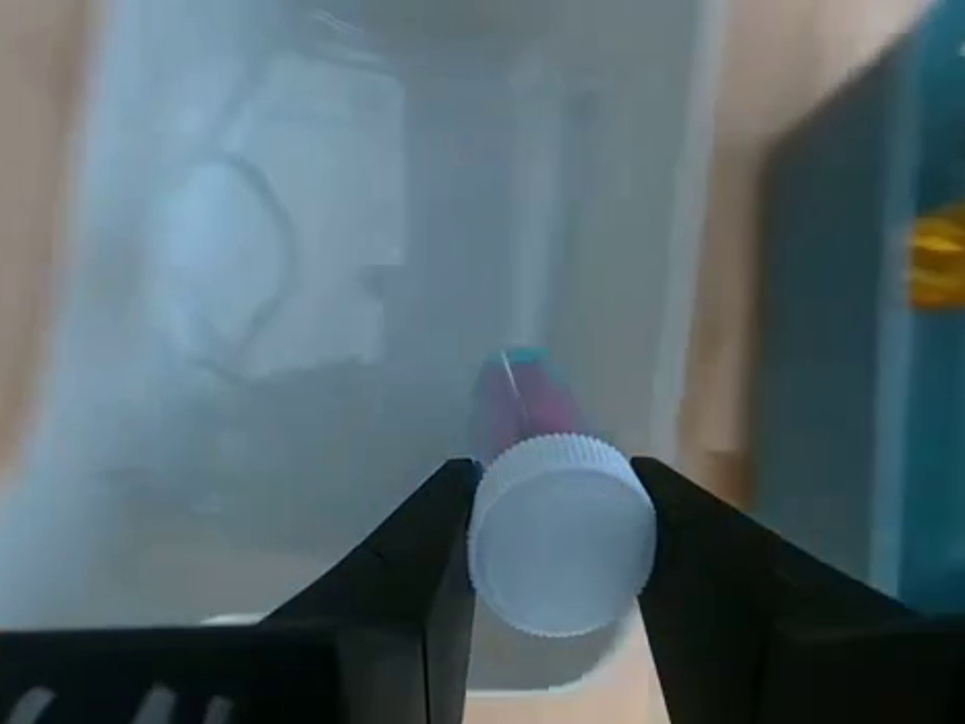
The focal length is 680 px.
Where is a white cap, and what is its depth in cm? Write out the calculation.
Position in the image: (562, 528)
Edges: (562, 435), (562, 636)
Size in the image = 636 - 435 = 201 px
Actual size ≈ 2.6 cm
Distance from the camera = focal length × actual size / size in the image = 680 × 2.6 / 201 = 8.8 cm
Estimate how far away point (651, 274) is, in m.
0.242
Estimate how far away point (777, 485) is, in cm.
22.5
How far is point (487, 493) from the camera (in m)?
0.088
